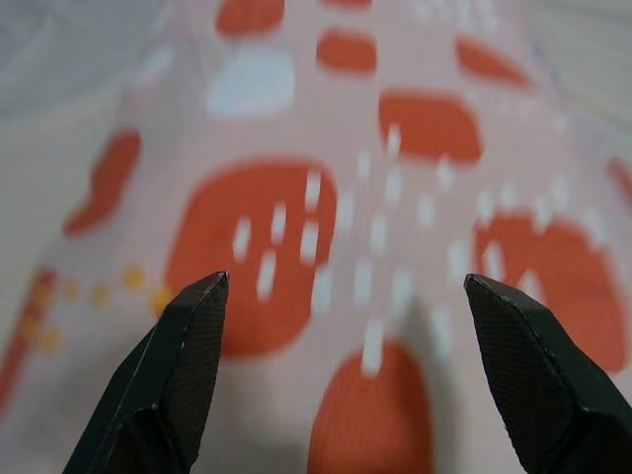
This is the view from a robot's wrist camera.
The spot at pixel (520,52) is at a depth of 0.232 m.
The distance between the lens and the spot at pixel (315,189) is 0.165 m.
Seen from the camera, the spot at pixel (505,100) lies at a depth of 0.203 m.
